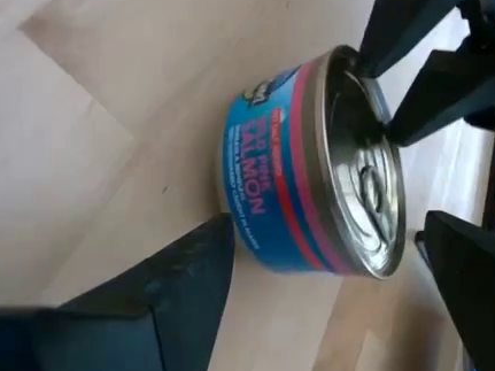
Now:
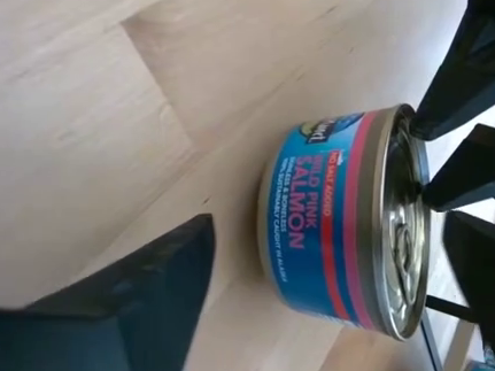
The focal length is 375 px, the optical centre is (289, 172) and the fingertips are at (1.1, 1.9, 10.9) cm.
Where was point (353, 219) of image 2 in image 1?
[304, 173]
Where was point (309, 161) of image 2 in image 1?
[254, 125]
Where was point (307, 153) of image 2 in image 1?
[251, 117]
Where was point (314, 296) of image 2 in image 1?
[292, 257]
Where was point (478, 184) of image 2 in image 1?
[438, 111]
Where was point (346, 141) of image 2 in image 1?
[285, 97]
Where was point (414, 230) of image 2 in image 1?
[383, 170]
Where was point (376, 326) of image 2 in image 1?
[353, 271]
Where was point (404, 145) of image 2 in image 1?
[355, 87]
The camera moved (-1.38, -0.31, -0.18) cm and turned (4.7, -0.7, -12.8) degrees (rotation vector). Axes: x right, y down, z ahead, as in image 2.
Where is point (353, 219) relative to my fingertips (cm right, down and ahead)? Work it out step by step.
Match in image 1: (304, 173)
Lens distortion: small
Corrected for the turn = (304, 173) rotated by (-4.7, 0.7, 12.8) degrees = (305, 207)
Shift in x = 305 − 353 = -48 px
Pixels from centre = 305 − 289 = 16 px
Depth = (focal length × move right − pixels from centre × move ahead) / shift = (375 × (-1.38) − 16 × (-0.18)) / (-48) = (-517.5 − (-2.88)) / (-48) = -514.62 / (-48) = 10.7 cm
Right of the camera = (x − centre x) × depth / focal length = (353 − 289) × 10.7 / 375 = 1.8 cm
Down from the camera = (y − centre y) × depth / focal length = (219 − 172) × 10.7 / 375 = 1.3 cm
From the fingertips = (right, down, depth) − fingertips = (1.8, 1.3, 10.7) − (1.1, 1.9, 10.9) = (0.7, -0.6, -0.2) cm
Between the fingers? yes
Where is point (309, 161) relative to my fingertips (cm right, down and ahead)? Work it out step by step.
Match in image 1: (254, 125)
Lens distortion: small
Corrected for the turn = (254, 125) rotated by (-4.7, 0.7, 12.8) degrees = (267, 150)
Shift in x = 267 − 309 = -42 px
Pixels from centre = 267 − 289 = -22 px
Depth = (focal length × move right − pixels from centre × move ahead) / shift = (375 × (-1.38) − (-22) × (-0.18)) / (-42) = (-517.5 − 3.96) / (-42) = -521.46 / (-42) = 12.4 cm
Right of the camera = (x − centre x) × depth / focal length = (309 − 289) × 12.4 / 375 = 0.7 cm
Down from the camera = (y − centre y) × depth / focal length = (161 − 172) × 12.4 / 375 = -0.4 cm
From the fingertips = (right, down, depth) − fingertips = (0.7, -0.4, 12.4) − (1.1, 1.9, 10.9) = (-0.4, -2.3, 1.5) cm
Between the fingers? no
